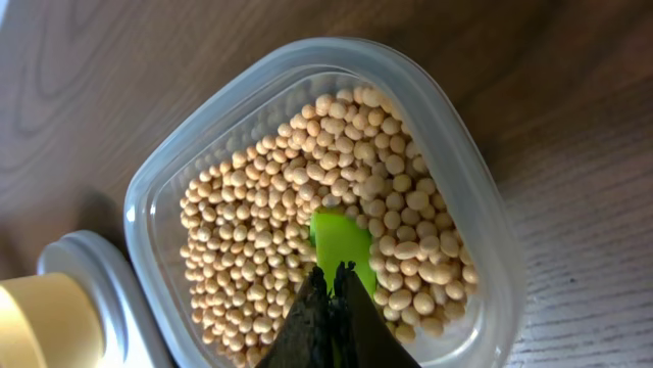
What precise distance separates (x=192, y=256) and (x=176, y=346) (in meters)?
0.04

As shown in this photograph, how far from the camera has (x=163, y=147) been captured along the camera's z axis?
0.453 feet

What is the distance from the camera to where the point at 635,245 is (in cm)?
12.0

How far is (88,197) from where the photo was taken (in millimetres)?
340

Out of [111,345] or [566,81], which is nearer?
[566,81]

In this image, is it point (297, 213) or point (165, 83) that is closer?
point (297, 213)

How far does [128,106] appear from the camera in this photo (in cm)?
27.3

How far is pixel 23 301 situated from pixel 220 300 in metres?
0.21

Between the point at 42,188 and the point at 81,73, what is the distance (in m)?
0.18

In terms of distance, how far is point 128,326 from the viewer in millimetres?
294

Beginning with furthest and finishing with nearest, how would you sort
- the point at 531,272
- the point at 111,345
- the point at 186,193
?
1. the point at 111,345
2. the point at 186,193
3. the point at 531,272

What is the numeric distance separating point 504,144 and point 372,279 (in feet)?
0.26

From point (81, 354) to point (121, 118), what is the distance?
198 millimetres

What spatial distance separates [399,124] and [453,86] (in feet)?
0.16

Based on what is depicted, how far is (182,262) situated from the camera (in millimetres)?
172

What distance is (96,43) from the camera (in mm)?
281

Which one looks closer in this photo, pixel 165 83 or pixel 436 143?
pixel 436 143

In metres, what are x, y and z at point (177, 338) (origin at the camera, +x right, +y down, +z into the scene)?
(-0.071, 0.076, 0.160)

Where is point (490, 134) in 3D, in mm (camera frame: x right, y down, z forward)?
(70, -20, 137)

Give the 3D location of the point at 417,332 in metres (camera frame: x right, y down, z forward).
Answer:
(0.033, 0.052, 0.114)

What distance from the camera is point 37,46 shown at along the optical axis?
33.9 centimetres

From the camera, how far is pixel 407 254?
0.11 m

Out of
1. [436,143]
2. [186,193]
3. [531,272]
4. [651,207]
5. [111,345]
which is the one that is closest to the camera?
[436,143]
